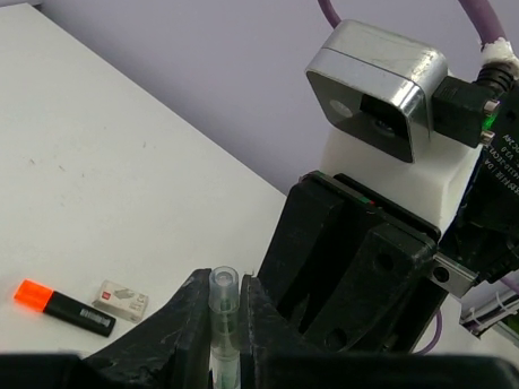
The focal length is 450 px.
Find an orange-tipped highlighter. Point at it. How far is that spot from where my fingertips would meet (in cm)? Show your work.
Where the fingertips would meet: at (226, 284), depth ≈ 14.9 cm
Orange-tipped highlighter: at (42, 299), depth ≈ 46.1 cm
Forward = object depth - fingertip depth = 46.1 - 14.9 = 31.2 cm
Right of the fingertips ≈ -20.4 cm
Down from the fingertips ≈ 5.0 cm
Distance = sqrt(forward^2 + right^2 + down^2) = sqrt(31.2^2 + (-20.4)^2 + 5.0^2) = 37.6 cm
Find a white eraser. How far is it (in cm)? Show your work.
Pixel: (114, 299)
Opposite edges: (99, 292), (144, 311)
Size in the image = sqrt((144 - 99)^2 + (311 - 292)^2) = 49 px
Real size ≈ 5.4 cm
Distance from the camera = focal length * real size / size in the image = 450 * 5.4 / 49 = 49.6 cm
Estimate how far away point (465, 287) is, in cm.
15.9
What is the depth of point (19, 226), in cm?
51.7
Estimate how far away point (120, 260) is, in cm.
55.1
